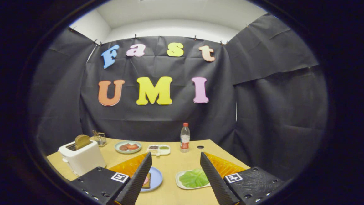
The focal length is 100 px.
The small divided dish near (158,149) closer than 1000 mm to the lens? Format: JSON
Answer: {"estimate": true}
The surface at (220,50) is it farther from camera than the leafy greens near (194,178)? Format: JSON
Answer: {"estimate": true}
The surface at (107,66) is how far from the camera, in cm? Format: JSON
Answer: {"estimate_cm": 86.1}
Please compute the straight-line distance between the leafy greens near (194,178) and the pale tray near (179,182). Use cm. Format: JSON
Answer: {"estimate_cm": 6.6}
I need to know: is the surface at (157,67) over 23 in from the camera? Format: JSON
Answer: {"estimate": true}
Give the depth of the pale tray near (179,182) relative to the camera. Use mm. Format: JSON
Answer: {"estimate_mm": 289}
